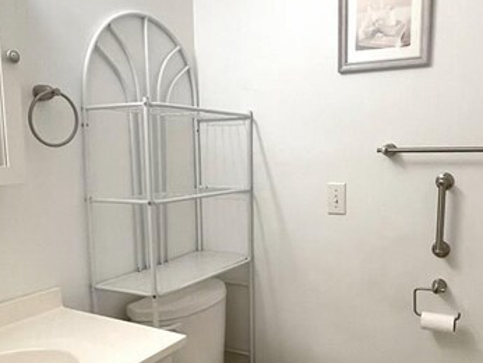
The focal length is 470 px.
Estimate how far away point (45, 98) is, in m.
1.379
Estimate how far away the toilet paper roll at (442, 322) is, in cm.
158.3
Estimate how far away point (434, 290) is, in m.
1.626
